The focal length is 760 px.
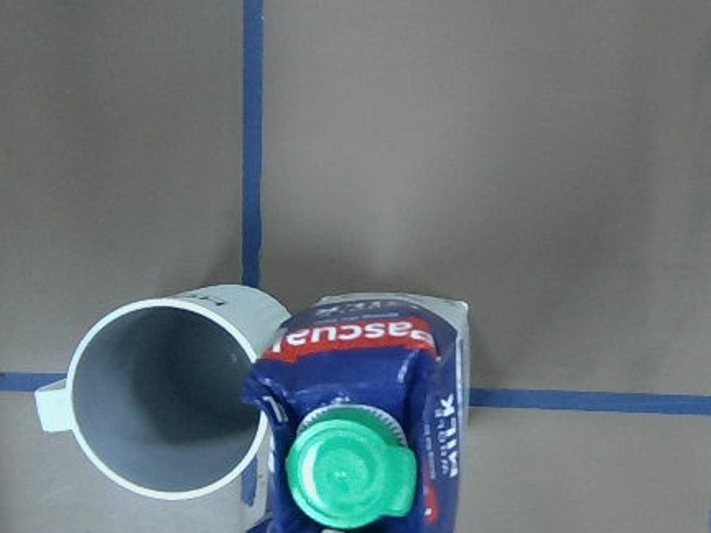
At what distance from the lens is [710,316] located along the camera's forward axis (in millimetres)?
367

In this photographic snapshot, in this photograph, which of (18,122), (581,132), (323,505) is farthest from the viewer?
(18,122)

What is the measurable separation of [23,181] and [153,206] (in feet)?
0.229

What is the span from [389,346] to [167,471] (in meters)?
0.158

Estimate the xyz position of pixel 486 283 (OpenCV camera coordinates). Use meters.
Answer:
(0.065, 0.009, 0.379)

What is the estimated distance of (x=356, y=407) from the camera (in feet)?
0.665

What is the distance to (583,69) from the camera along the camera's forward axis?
0.365 meters

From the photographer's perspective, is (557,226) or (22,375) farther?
(22,375)

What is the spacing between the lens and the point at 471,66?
0.371 meters

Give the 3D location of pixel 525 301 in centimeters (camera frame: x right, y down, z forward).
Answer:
(8.5, 1.8, 37.7)

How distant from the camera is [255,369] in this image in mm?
213

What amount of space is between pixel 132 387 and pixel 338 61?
183mm

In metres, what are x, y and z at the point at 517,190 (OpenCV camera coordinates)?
(0.079, -0.037, 0.374)

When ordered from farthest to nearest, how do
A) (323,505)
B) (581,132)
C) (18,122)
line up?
(18,122)
(581,132)
(323,505)

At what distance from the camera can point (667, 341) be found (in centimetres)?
37.1

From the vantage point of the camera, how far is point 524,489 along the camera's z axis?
385 millimetres

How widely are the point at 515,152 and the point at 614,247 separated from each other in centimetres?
6.7

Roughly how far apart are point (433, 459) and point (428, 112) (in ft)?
0.704

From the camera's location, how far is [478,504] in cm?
38.9

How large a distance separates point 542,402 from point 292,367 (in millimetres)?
207

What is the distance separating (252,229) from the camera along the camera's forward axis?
391mm

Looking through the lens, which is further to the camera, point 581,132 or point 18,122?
point 18,122

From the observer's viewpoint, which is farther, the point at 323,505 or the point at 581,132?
the point at 581,132
